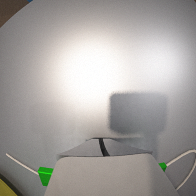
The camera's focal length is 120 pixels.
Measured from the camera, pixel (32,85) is 0.123m away.
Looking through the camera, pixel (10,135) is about 0.133m away.
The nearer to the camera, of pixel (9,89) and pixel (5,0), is pixel (9,89).
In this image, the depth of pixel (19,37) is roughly 0.121m.
